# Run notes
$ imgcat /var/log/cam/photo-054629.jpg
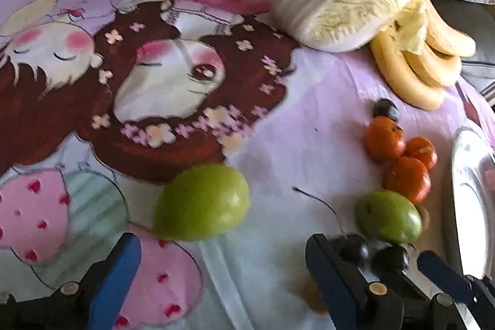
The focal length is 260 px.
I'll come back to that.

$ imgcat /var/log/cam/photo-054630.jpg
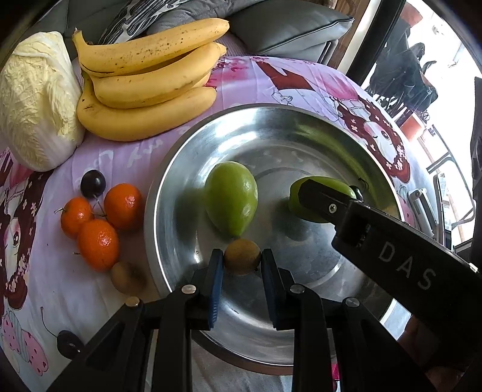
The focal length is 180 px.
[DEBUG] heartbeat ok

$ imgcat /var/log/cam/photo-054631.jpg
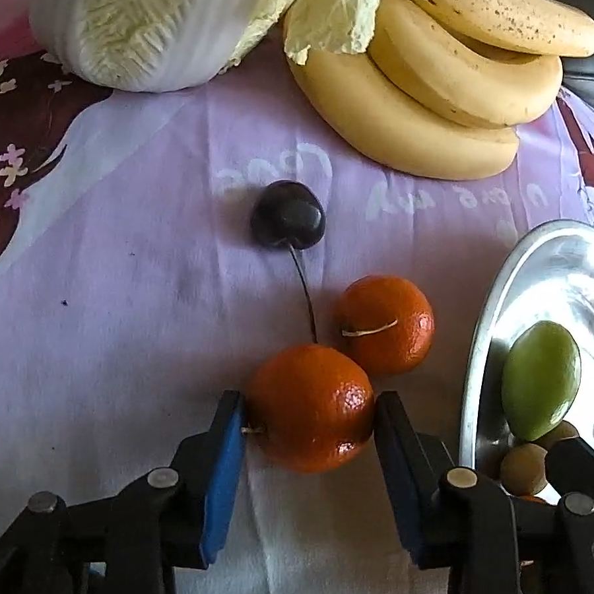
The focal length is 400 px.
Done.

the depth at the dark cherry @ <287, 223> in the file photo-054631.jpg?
14.3 cm
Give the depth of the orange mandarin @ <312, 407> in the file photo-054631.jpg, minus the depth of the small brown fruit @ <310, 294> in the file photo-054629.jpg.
-2.8 cm
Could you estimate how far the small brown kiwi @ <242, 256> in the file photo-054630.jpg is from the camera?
11.5 cm
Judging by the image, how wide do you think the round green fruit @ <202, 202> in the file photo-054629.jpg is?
4.8 cm
